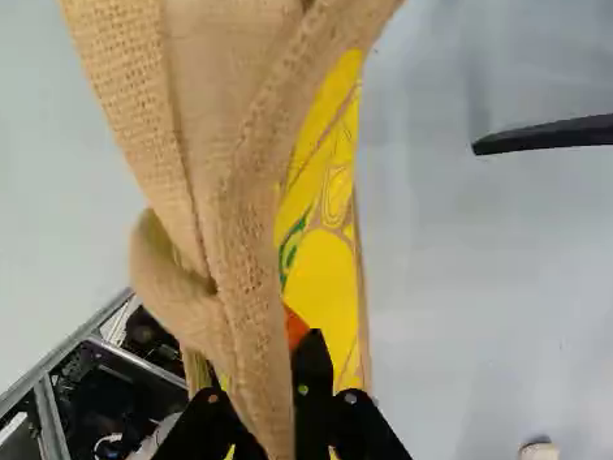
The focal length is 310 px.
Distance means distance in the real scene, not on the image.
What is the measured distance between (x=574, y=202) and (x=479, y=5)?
497mm

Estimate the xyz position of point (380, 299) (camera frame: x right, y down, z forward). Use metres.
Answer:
(0.194, 0.184, 0.821)

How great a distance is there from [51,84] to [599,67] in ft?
3.83

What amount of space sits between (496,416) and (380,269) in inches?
24.97

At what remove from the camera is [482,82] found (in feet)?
2.38

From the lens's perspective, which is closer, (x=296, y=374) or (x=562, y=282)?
(x=296, y=374)

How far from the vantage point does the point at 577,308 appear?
876 millimetres

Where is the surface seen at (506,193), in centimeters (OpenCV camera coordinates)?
(46.9, -8.1, 78.7)

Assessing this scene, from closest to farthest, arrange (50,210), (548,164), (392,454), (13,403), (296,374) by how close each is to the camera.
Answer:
(392,454) → (296,374) → (13,403) → (50,210) → (548,164)

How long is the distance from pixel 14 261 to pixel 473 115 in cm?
114.0

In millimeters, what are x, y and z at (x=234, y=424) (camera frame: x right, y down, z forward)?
(-27, 74, 109)

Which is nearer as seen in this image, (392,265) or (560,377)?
(392,265)

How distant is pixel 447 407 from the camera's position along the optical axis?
92.0cm

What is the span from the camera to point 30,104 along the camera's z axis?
648 mm

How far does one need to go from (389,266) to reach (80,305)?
2.678ft

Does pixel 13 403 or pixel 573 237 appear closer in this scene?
pixel 13 403

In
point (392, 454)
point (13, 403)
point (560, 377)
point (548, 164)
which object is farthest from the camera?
point (560, 377)

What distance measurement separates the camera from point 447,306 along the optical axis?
0.84 metres

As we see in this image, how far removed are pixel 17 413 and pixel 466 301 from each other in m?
0.93

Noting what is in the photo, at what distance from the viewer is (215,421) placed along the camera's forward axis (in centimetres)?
10.8

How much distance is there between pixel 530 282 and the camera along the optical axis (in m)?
0.85

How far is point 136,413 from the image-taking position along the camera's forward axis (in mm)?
420

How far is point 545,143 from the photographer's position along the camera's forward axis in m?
0.58
